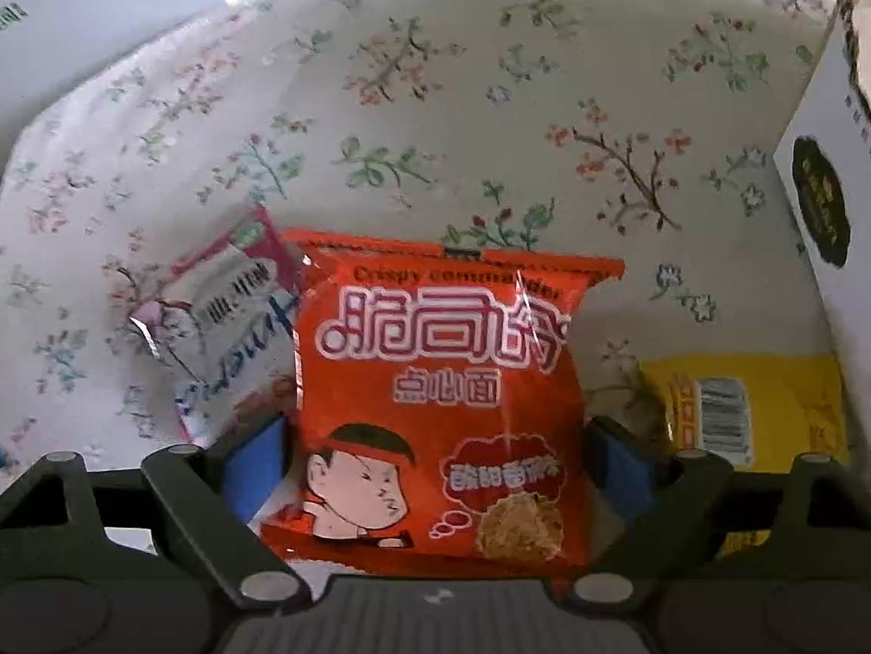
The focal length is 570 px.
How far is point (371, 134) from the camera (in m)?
0.221
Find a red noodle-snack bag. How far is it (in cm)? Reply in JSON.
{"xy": [439, 394], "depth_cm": 12.8}
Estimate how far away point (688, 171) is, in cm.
18.5
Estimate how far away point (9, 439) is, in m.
0.206
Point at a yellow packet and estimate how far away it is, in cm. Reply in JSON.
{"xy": [756, 411], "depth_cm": 13.0}
